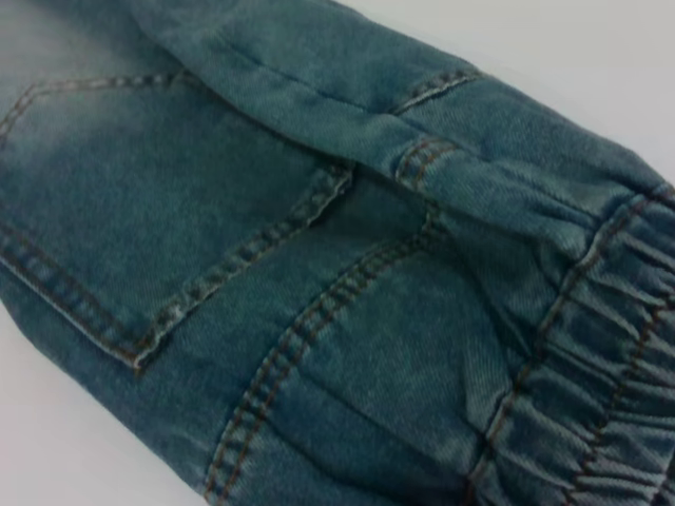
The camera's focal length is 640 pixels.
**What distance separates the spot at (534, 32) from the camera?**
Roughly 29.7 cm.

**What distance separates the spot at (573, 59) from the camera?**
Roughly 28.6 cm.

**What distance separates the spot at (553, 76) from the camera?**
Roughly 28.4 cm.

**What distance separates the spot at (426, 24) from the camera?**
Roughly 31.3 cm.

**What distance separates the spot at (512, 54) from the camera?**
Roughly 29.4 cm.

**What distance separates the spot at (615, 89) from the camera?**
Roughly 27.5 cm.

